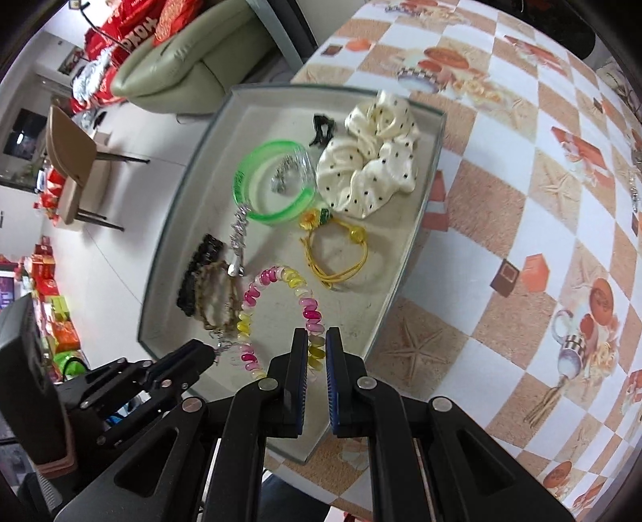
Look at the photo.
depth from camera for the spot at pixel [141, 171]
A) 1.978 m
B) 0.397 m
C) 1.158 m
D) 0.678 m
C) 1.158 m
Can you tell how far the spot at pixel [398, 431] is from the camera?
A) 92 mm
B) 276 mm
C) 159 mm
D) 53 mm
D) 53 mm
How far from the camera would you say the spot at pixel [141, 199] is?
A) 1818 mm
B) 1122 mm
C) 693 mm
B) 1122 mm
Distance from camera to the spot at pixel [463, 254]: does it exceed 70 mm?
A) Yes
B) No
A) Yes
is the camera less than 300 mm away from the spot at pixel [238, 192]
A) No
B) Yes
B) Yes
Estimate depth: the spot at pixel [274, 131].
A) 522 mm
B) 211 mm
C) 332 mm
B) 211 mm
